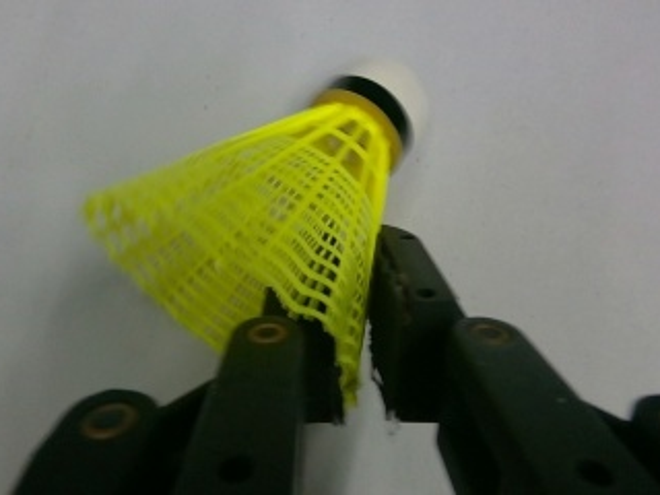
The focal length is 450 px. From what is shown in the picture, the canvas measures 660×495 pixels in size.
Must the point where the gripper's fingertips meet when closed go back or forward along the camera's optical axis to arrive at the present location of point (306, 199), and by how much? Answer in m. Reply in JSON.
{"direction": "back", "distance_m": 0.033}

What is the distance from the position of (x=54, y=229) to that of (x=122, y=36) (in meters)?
0.058

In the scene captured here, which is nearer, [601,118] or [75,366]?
[75,366]

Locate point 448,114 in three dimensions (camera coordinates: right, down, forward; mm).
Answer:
(35, -39, 133)

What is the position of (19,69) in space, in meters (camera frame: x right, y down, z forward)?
(-0.084, -0.048, 0.117)

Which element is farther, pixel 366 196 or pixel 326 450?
pixel 326 450

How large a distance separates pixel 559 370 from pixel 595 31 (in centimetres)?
10.8

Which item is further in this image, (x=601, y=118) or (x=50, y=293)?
(x=601, y=118)

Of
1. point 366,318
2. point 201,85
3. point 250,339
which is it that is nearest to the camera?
point 250,339

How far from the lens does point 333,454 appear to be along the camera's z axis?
0.359 feet

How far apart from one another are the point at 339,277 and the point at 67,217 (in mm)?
77

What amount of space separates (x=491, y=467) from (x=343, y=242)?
4.2cm

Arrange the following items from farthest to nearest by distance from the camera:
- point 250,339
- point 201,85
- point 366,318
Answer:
point 201,85 > point 366,318 > point 250,339

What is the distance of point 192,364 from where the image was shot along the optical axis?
103 mm

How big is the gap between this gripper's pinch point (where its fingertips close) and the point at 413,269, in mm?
32

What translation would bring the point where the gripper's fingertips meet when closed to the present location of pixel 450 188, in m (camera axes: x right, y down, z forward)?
(0.029, -0.024, 0.014)

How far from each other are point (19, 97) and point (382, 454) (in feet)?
0.436

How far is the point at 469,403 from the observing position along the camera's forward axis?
2.53 inches

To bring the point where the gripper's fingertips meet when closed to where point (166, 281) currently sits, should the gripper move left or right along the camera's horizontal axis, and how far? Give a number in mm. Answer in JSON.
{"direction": "left", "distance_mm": 39}

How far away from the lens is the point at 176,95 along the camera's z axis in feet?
0.401

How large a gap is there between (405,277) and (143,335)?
2.66 inches

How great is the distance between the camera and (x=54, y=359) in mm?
104

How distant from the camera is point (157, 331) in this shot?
10.8 cm

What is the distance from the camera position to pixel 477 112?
0.441ft

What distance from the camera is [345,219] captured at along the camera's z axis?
8.2 cm

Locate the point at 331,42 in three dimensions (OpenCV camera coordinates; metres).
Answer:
(0.000, -0.061, 0.132)

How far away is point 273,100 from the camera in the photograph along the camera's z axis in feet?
0.413
